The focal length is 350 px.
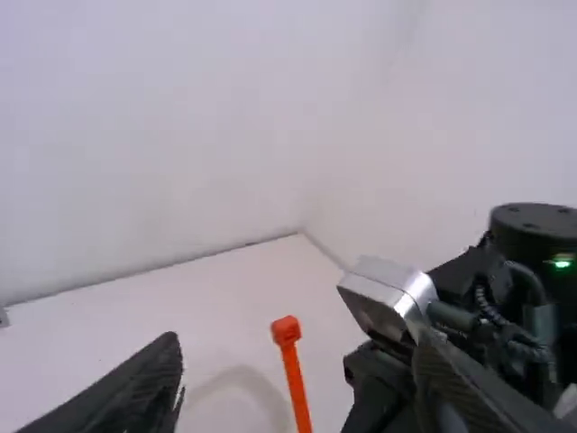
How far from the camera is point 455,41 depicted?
2.689 feet

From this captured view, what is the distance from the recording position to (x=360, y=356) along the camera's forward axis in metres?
0.204

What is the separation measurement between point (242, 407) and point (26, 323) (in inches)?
13.09

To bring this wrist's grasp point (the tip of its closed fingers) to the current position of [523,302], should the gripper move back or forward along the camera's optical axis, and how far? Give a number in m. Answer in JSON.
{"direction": "forward", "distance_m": 0.090}

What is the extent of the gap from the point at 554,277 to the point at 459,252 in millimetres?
747

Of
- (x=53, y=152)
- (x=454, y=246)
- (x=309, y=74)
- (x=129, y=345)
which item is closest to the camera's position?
(x=53, y=152)

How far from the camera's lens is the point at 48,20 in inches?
13.72

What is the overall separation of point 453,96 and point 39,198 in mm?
852

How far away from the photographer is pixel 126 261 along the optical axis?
2.098 feet

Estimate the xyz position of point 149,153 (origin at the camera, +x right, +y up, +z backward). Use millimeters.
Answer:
(-223, 100, -532)

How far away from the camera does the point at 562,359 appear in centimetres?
19.0

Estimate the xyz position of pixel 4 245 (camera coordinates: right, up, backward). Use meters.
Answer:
(-0.384, -0.034, -0.458)

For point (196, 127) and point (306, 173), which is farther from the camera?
point (306, 173)

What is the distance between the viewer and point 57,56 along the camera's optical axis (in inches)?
14.62

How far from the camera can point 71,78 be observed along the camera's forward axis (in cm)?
39.4

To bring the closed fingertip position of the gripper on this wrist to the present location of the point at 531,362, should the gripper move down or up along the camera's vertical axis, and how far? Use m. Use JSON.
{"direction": "down", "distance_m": 0.039}

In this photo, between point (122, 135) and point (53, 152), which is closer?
point (53, 152)

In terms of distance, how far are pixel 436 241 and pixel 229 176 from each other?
55.1 centimetres

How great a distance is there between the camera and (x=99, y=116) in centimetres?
44.4

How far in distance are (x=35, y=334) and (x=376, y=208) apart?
0.793 metres

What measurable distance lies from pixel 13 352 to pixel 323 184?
2.555 feet

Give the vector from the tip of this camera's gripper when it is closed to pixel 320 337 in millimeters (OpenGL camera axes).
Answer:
(52, -220, -665)

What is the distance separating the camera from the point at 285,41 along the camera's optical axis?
589 mm

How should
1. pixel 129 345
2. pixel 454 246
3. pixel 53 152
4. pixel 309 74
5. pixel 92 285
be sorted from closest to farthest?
1. pixel 53 152
2. pixel 129 345
3. pixel 92 285
4. pixel 309 74
5. pixel 454 246

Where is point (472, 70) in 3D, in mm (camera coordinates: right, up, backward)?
(409, 345, -808)

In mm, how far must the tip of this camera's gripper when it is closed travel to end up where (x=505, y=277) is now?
138
